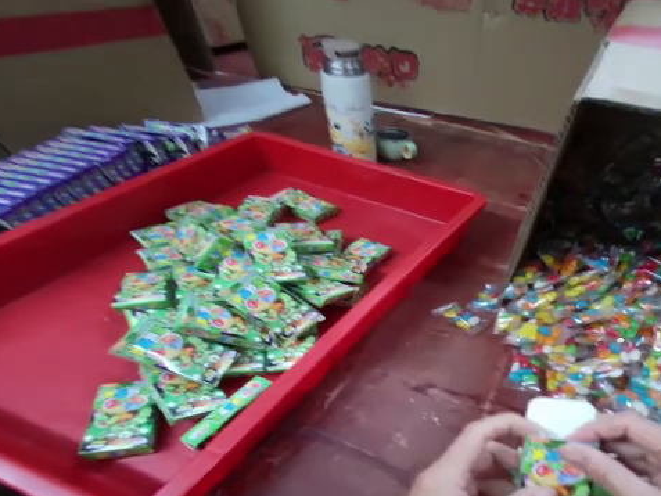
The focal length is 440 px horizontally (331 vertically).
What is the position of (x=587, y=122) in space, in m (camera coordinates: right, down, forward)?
(0.362, -0.241, 0.609)

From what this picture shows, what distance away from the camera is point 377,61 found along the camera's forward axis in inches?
37.65

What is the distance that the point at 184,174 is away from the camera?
0.712 m

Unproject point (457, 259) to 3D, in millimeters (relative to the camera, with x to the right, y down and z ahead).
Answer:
(172, 15, 585)

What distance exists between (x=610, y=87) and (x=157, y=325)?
42.4 centimetres

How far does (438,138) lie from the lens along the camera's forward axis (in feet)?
2.997

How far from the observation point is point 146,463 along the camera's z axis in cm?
38.7

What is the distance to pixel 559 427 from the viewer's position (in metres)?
0.227

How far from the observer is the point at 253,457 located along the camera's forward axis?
1.228 ft

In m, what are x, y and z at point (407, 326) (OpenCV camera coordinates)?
(0.085, 0.115, 0.482)

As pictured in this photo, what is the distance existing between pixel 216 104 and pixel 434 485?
983 mm

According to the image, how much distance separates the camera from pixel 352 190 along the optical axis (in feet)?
2.184

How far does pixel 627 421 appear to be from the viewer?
0.195 metres

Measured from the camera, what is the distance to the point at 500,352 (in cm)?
43.0

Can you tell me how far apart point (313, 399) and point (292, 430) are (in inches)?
1.62
